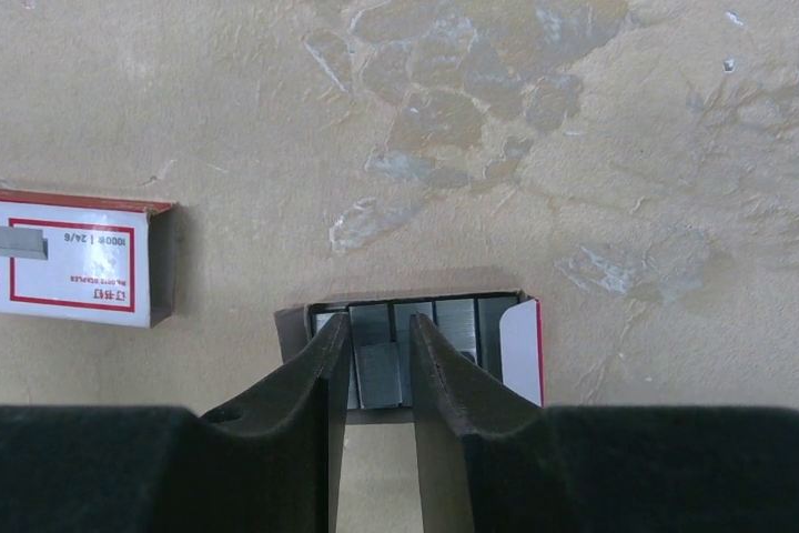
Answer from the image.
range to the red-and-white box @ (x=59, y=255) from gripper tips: 0.10 metres
